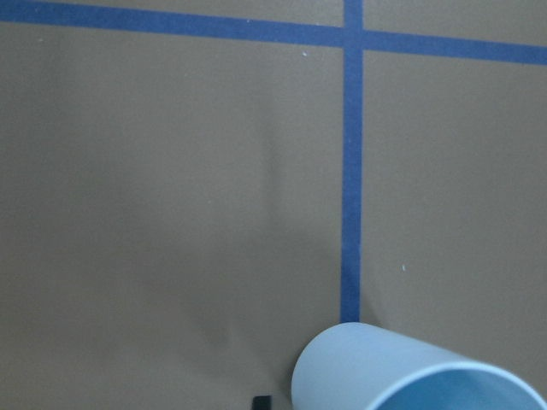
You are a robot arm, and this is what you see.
Where along the depth axis is point (207, 184), counting from the camera? No need to be exact. -> Approximately 0.20 m.
How far away from the viewer does point (73, 278) sit? No need to be exact. -> It's roughly 0.19 m from the lens.
Point (93, 161) is how far from the camera? No need to be exact. -> Estimated at 0.19 m.
From this vantage point, how far off is point (220, 227)? No need to be exact. -> I'd estimate 0.20 m.
Give me the range from the camera to point (206, 152). No need to be exact. -> The camera is 0.20 m from point (206, 152).
distance camera point (469, 300)
No need to be exact. -> 0.22 m or so.
